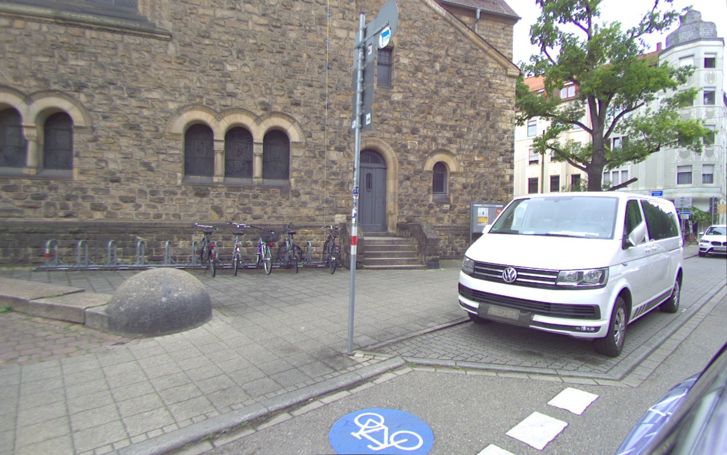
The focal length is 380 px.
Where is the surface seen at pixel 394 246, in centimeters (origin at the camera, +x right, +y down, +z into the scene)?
(107, 66, 1119)

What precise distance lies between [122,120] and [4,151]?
2794 mm

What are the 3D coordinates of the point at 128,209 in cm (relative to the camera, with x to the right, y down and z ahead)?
(-586, -32, 959)

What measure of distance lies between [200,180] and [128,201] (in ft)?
5.84

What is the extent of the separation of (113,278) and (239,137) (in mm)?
4769

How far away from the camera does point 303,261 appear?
1051 centimetres

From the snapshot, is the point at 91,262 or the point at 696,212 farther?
the point at 696,212

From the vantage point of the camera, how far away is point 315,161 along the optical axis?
429 inches

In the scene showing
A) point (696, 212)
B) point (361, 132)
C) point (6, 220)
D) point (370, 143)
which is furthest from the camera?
point (696, 212)

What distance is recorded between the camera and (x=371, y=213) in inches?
503

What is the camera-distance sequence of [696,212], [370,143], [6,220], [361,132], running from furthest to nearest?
[696,212]
[370,143]
[6,220]
[361,132]

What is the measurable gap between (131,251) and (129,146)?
2.58 m

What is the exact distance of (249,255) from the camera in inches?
406

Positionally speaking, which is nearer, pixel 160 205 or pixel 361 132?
pixel 361 132

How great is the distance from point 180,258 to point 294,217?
124 inches

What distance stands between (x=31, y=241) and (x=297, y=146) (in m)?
6.76

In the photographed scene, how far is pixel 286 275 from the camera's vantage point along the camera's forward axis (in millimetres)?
8893

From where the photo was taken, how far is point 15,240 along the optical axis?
8.81 m

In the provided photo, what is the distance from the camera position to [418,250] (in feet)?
36.2

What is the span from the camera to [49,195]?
9070 mm

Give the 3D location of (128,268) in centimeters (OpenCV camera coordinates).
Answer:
(-545, 103, 889)

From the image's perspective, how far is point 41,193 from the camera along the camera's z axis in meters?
9.02
